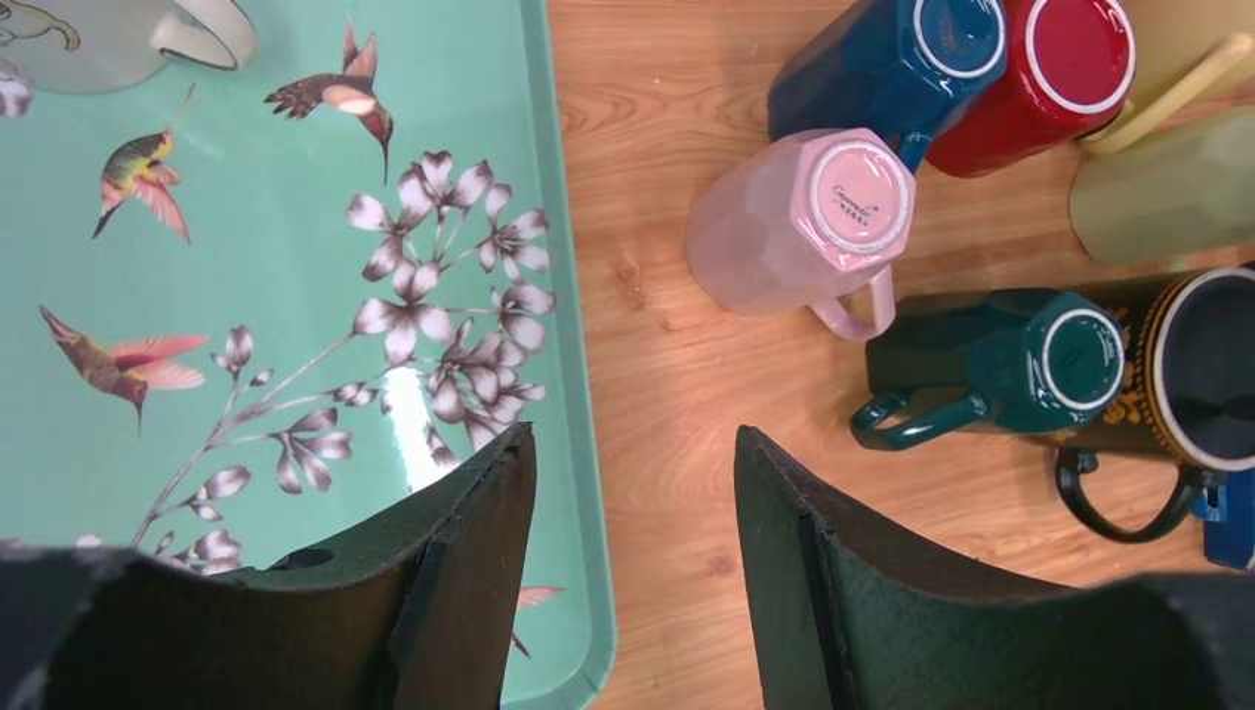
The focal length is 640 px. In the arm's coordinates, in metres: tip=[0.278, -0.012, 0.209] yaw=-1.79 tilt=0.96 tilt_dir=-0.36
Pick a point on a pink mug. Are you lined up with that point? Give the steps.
Pink mug: at (799, 222)
Spot straight below the gripper: (556, 411)
Offset right in the image ≈ 0.089 m
Offset up in the image ≈ 0.081 m
Image right, in the arm's axes = (cos(yaw), sin(yaw)) = (cos(-1.79), sin(-1.79)) = (-0.217, -0.976)
Image up, in the arm's axes = (-sin(yaw), cos(yaw)) = (0.976, -0.217)
Move = offset right × image right + offset up × image up = 0.089 × (-0.217, -0.976) + 0.081 × (0.976, -0.217) = (0.060, -0.104) m
Goal = tip + move = (0.278, -0.012) + (0.060, -0.104) = (0.338, -0.116) m
Distance to move = √(0.060² + (-0.104)²) = 0.120 m
Lined up (within 0.02 m)? 0.120 ≥ 0.02, so no
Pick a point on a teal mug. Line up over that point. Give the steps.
Teal mug: at (990, 361)
Spot straight below the gripper: (556, 411)
Offset right in the image ≈ 0.197 m
Offset up in the image ≈ 0.027 m
Image right, in the arm's axes = (cos(yaw), sin(yaw)) = (cos(-1.79), sin(-1.79)) = (-0.217, -0.976)
Image up, in the arm's axes = (-sin(yaw), cos(yaw)) = (0.976, -0.217)
Move = offset right × image right + offset up × image up = 0.197 × (-0.217, -0.976) + 0.027 × (0.976, -0.217) = (-0.016, -0.198) m
Goal = tip + move = (0.278, -0.012) + (-0.016, -0.198) = (0.262, -0.210) m
Distance to move = √((-0.016)² + (-0.198)²) = 0.199 m
Lined up to begin with (within 0.02 m)? 0.199 ≥ 0.02, so no
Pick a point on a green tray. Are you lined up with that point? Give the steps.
Green tray: at (307, 466)
Spot straight below the gripper: (556, 411)
Offset right in the image ≈ -0.122 m
Offset up in the image ≈ -0.029 m
Image right, in the arm's axes = (cos(yaw), sin(yaw)) = (cos(-1.79), sin(-1.79)) = (-0.217, -0.976)
Image up, in the arm's axes = (-sin(yaw), cos(yaw)) = (0.976, -0.217)
Move = offset right × image right + offset up × image up = -0.122 × (-0.217, -0.976) + (-0.029) × (0.976, -0.217) = (-0.002, 0.125) m
Goal = tip + move = (0.278, -0.012) + (-0.002, 0.125) = (0.276, 0.113) m
Distance to move = √((-0.002)² + 0.125²) = 0.125 m
Lined up (within 0.02 m)? 0.125 ≥ 0.02, so no
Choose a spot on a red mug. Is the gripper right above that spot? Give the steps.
Red mug: at (1060, 89)
Spot straight below the gripper: (556, 411)
Offset right in the image ≈ 0.246 m
Offset up in the image ≈ 0.169 m
Image right, in the arm's axes = (cos(yaw), sin(yaw)) = (cos(-1.79), sin(-1.79)) = (-0.217, -0.976)
Image up, in the arm's axes = (-sin(yaw), cos(yaw)) = (0.976, -0.217)
Move = offset right × image right + offset up × image up = 0.246 × (-0.217, -0.976) + 0.169 × (0.976, -0.217) = (0.112, -0.277) m
Goal = tip + move = (0.278, -0.012) + (0.112, -0.277) = (0.390, -0.289) m
Distance to move = √(0.112² + (-0.277)²) = 0.299 m
Lined up (within 0.02 m)? 0.299 ≥ 0.02, so no
